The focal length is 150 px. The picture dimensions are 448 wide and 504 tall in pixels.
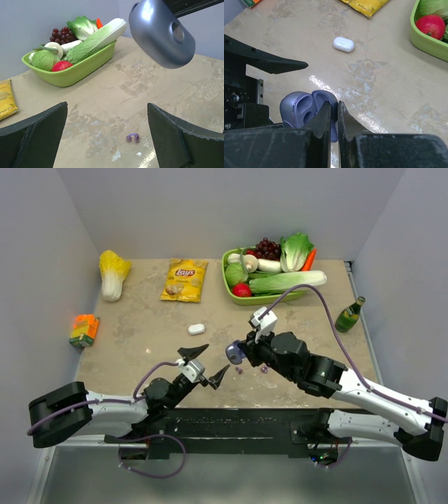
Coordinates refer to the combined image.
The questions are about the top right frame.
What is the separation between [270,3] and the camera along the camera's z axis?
58.1 centimetres

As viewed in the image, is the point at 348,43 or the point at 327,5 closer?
the point at 348,43

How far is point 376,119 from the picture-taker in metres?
0.380

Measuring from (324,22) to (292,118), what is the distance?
457 mm

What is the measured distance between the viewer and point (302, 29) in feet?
1.685

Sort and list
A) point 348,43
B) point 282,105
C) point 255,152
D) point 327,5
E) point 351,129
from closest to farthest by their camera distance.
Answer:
point 255,152 < point 351,129 < point 282,105 < point 348,43 < point 327,5

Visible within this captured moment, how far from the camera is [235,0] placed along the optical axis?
581mm

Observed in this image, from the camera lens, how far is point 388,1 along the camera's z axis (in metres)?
0.518

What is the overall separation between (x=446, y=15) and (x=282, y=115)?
0.477 meters

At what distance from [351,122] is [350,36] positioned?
1.423ft

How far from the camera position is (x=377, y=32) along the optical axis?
1.562 ft

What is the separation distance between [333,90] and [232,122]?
10.43 inches

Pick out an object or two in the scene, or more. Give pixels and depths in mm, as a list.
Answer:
- case (302, 108): 133 mm

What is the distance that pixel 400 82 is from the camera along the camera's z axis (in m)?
0.408

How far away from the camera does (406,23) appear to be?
47.8 cm

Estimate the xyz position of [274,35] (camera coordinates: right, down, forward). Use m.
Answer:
(-0.215, -0.172, 0.518)

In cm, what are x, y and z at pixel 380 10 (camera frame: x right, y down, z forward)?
(15.2, -25.4, 50.8)

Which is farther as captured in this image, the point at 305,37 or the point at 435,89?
the point at 305,37
